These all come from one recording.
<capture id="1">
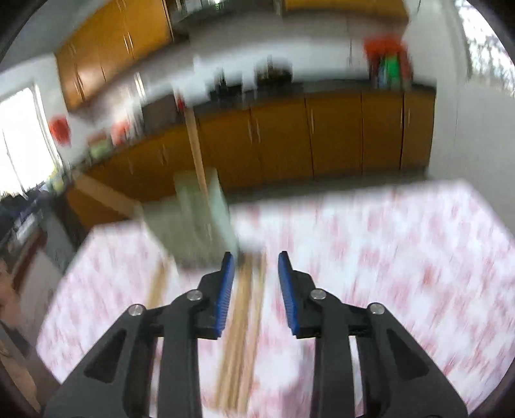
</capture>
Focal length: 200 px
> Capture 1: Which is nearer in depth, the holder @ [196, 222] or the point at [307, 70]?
holder @ [196, 222]
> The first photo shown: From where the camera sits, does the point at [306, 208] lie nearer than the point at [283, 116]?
yes
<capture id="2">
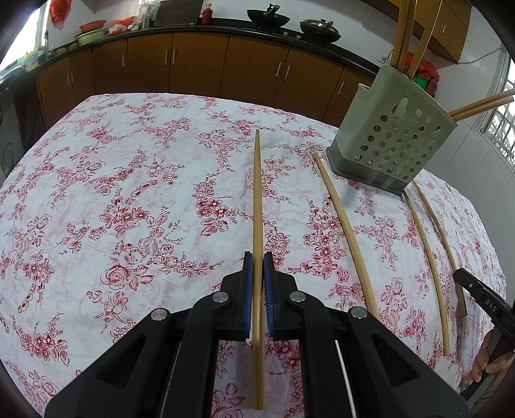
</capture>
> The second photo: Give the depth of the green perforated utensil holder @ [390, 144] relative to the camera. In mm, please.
180
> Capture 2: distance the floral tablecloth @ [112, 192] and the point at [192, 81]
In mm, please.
1330
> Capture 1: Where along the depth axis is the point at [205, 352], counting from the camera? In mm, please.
218
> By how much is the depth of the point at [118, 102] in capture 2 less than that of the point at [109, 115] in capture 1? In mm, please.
1500
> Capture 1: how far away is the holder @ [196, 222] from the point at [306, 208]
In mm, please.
251
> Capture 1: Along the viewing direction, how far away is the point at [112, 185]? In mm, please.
1660
